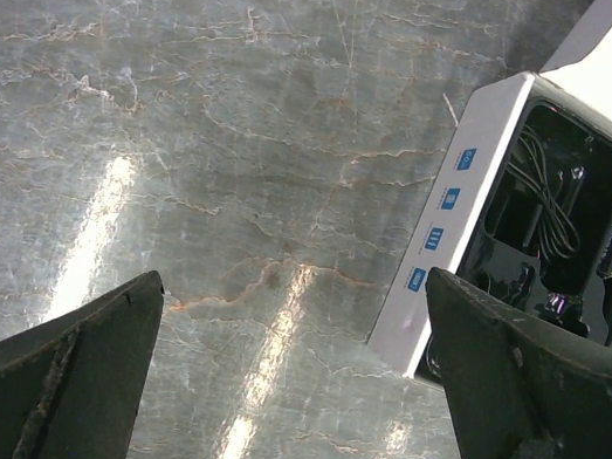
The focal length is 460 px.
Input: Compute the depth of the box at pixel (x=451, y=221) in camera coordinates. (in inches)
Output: 11.9
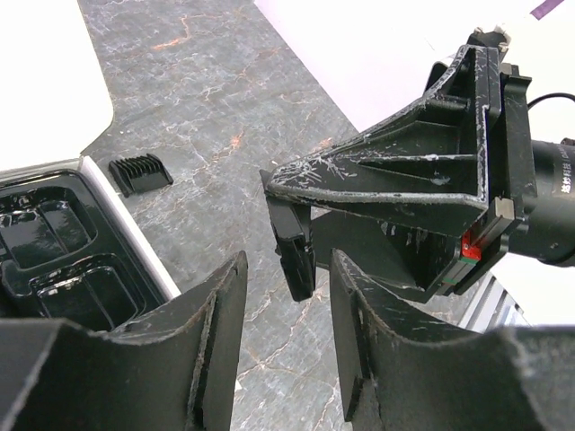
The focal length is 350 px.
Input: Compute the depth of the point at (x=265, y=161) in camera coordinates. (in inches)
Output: 18.0
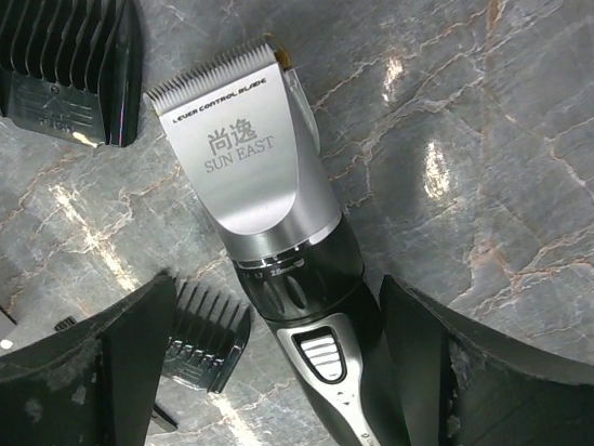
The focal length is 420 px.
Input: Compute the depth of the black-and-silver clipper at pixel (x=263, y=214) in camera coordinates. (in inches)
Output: 4.7
